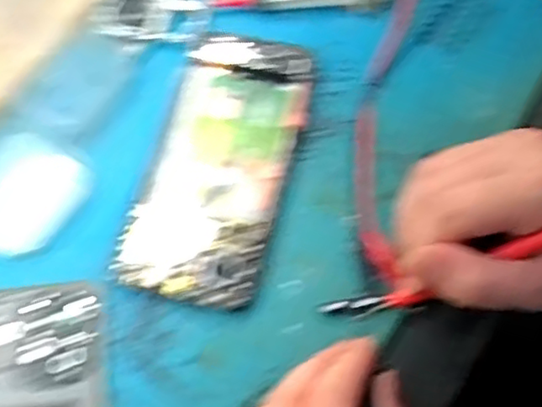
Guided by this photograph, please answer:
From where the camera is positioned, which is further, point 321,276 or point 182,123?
point 182,123

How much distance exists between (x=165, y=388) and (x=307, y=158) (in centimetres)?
14.0

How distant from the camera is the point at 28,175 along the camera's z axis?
0.363 meters

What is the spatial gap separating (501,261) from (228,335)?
133 mm

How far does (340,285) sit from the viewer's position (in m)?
0.326

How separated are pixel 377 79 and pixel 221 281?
14.7 centimetres

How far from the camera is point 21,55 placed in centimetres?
40.8

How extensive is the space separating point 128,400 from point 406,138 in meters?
0.198

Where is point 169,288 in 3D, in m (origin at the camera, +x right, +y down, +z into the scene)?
(-0.051, 0.042, 0.329)

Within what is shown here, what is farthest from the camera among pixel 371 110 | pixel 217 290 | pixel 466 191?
pixel 371 110

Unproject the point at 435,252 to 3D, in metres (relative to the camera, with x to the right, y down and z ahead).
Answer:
(0.068, 0.020, 0.270)

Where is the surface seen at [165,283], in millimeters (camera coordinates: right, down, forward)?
(-53, 40, 330)

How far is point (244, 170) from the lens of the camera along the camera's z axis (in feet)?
1.171

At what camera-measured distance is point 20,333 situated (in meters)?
0.327

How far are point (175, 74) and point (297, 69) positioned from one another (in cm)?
7.1

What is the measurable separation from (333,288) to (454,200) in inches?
3.22

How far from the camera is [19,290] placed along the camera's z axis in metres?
0.336

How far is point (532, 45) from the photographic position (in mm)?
377

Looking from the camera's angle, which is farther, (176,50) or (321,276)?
(176,50)

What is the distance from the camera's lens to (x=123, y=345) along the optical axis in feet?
1.070

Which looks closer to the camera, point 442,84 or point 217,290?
point 217,290

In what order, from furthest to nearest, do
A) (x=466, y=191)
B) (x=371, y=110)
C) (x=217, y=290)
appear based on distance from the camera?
(x=371, y=110) → (x=217, y=290) → (x=466, y=191)

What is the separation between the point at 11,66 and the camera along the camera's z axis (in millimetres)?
407
